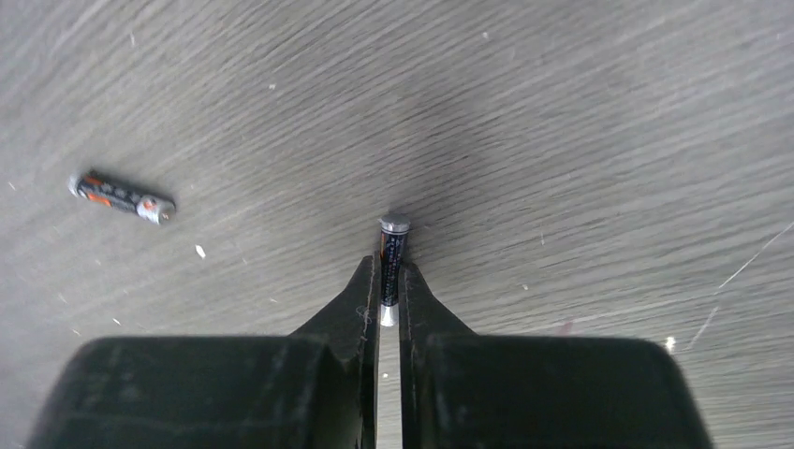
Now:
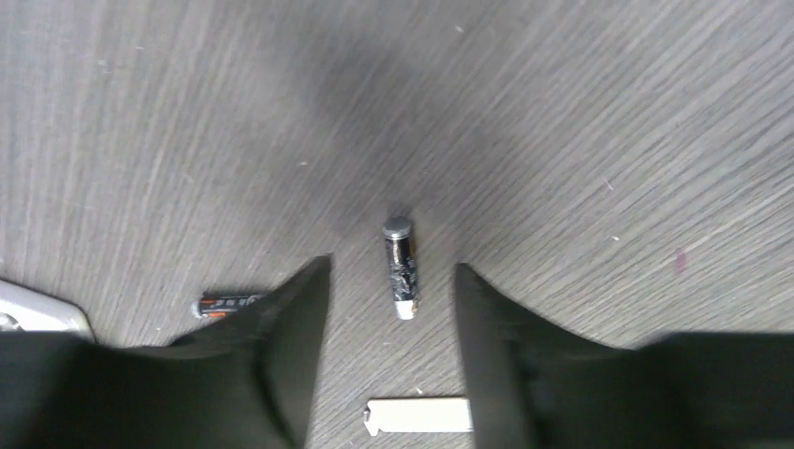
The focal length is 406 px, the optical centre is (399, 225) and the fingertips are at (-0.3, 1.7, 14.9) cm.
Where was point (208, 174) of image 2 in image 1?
[157, 46]
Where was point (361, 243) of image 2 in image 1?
[293, 192]
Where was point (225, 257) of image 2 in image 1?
[135, 142]
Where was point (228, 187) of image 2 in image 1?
[177, 71]
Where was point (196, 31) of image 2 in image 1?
out of view
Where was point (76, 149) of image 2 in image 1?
out of view
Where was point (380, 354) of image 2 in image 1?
[260, 309]
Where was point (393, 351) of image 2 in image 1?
[275, 310]
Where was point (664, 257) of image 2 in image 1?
[555, 320]
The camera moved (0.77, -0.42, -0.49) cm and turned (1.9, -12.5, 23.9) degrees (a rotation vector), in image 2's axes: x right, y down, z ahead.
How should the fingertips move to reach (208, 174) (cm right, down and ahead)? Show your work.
In image 1: (157, 46)
Lens distortion: small, but the point shifts too little to triangulate reliably
Depth by eye ≈ 16.1 cm
Right of the camera = (x - centre x) × depth / focal length = (208 - 399) × 16.1 / 406 = -7.6 cm
Down from the camera = (y - centre y) × depth / focal length = (174 - 225) × 16.1 / 406 = -2.0 cm
Offset = (right, down, depth) - fingertips = (-7.6, -2.0, 16.1) - (-0.3, 1.7, 14.9) = (-7.3, -3.7, 1.2) cm
Between the fingers? no
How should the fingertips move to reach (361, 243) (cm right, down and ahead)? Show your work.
In image 1: (293, 192)
Lens distortion: small
Corrected for the turn = (293, 192) rotated by (-1.9, 12.5, -23.9) degrees = (380, 232)
Disparity in x = 380 - 361 = 19 px
Pixels from centre = 380 - 399 = -19 px
Depth = (focal length × move right - pixels from centre × move ahead) / disparity = (406 × 0.77 - (-19) × (-0.49)) / 19 = (312.62 - 9.31) / 19 = 303.31 / 19 = 16.0 cm
Right of the camera = (x - centre x) × depth / focal length = (361 - 399) × 16.0 / 406 = -1.5 cm
Down from the camera = (y - centre y) × depth / focal length = (243 - 225) × 16.0 / 406 = 0.7 cm
Offset = (right, down, depth) - fingertips = (-1.5, 0.7, 16.0) - (-0.3, 1.7, 14.9) = (-1.2, -1.0, 1.1) cm
Between the fingers? maybe
